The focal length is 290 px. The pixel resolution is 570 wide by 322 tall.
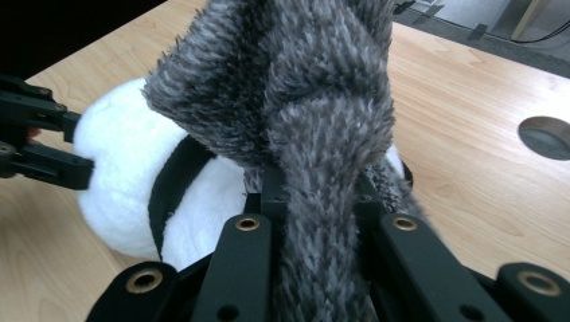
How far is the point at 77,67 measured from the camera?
0.404 m

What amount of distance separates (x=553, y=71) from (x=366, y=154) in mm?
1516

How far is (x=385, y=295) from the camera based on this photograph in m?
0.066

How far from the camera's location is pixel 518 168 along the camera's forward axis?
24.1 centimetres

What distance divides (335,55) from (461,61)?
31.6 centimetres

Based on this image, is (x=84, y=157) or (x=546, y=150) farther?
(x=546, y=150)

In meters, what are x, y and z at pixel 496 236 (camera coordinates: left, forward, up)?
(-0.155, 0.212, -0.056)

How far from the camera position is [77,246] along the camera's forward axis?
248 mm

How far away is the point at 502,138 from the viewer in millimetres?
258

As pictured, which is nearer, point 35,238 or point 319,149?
point 319,149

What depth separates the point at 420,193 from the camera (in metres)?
0.238

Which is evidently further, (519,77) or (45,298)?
(519,77)

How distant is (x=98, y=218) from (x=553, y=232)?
31.5 cm

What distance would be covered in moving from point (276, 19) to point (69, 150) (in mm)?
331

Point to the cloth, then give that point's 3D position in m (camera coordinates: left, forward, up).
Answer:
[303, 86], at (-0.005, 0.079, 0.020)

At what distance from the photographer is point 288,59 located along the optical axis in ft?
0.256

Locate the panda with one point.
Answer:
(135, 167)

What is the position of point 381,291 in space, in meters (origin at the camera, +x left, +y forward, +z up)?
(-0.022, 0.067, -0.030)

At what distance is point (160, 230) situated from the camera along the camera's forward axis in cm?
11.6
